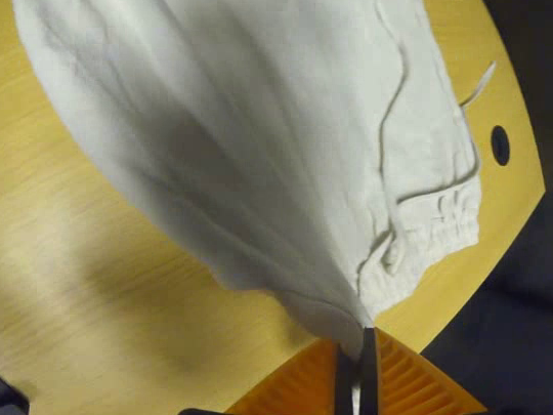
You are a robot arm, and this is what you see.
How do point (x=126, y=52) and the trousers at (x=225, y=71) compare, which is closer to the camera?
point (x=126, y=52)
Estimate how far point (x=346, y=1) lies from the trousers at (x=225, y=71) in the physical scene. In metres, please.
0.130
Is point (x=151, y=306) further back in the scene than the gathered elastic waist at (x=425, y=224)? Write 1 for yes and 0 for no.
0
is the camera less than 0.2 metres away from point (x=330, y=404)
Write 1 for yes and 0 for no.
1
